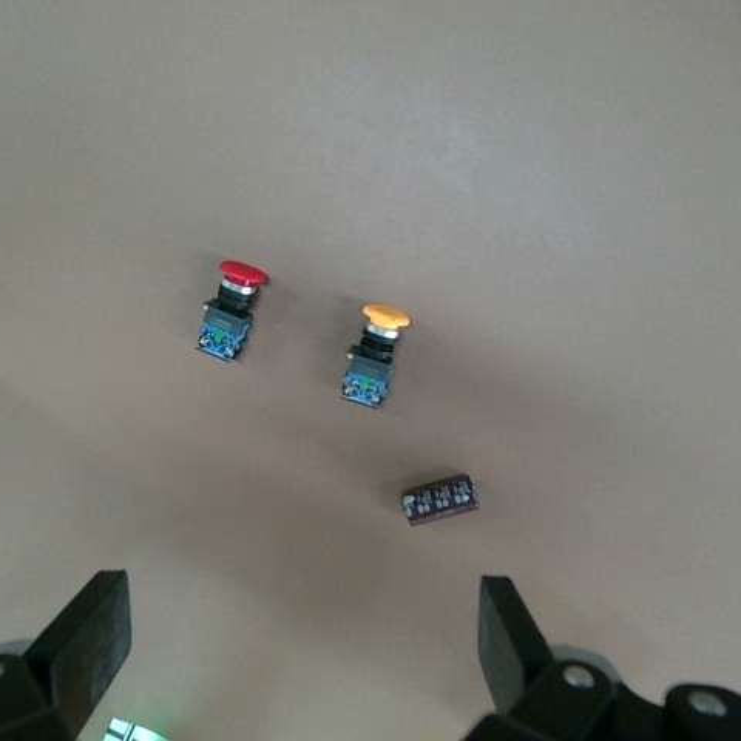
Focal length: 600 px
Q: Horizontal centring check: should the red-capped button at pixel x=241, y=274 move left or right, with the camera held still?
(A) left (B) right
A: (B)
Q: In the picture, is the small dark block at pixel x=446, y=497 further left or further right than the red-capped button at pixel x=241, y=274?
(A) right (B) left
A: (A)
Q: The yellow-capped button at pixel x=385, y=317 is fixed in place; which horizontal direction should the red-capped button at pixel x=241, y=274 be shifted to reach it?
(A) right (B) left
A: (A)
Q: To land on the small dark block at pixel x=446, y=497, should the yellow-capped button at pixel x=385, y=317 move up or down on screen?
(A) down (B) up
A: (A)
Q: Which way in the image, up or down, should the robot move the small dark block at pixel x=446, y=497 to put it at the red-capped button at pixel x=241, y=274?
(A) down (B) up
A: (B)
